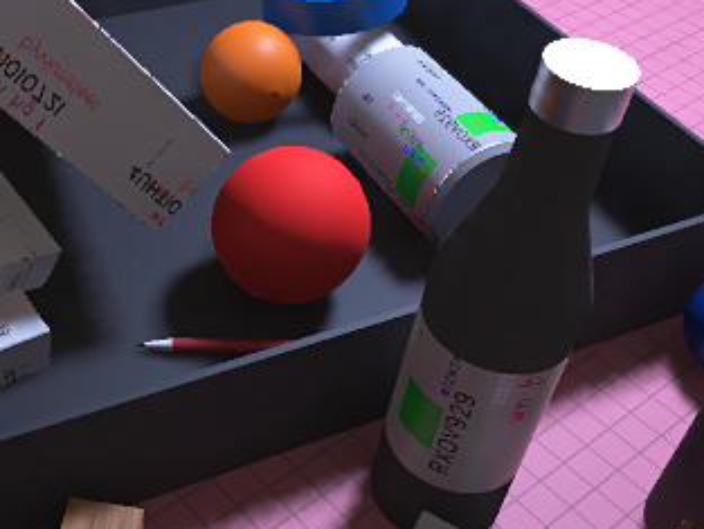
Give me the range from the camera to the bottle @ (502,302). Looks like 394 millimeters.
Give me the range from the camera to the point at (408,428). Looks like 455 millimeters.
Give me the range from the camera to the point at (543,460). Looks like 535 millimeters.
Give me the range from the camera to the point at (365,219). Looks like 551 millimeters.
